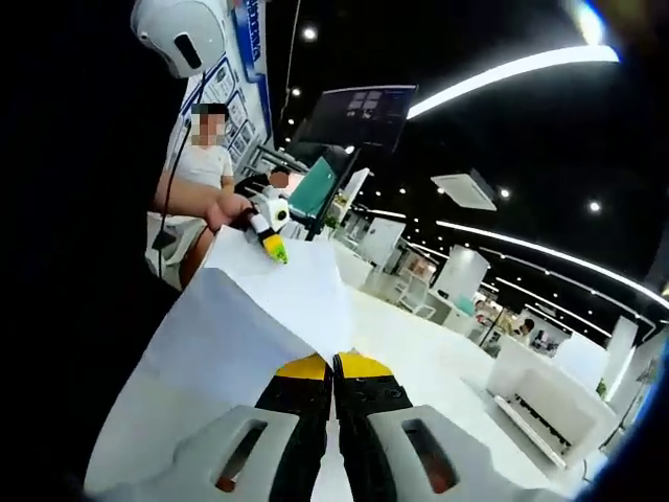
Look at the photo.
Question: Find the distance between the spot at (512,241) and the camera.
Answer: The camera is 3.40 meters from the spot at (512,241).

Question: Tell me the distance from the camera to the spot at (456,124).
Answer: It's roughly 2.16 meters from the lens.

Question: Please report the distance between the lens and the spot at (463,328).
Answer: Maybe 3.00 meters.

Question: Who is nearer to the camera, the spot at (467,177) or the spot at (476,230)?
Answer: The spot at (467,177) is nearer the lens.

Question: Please report the distance between the lens and the spot at (329,218).
Answer: 3.41 meters.

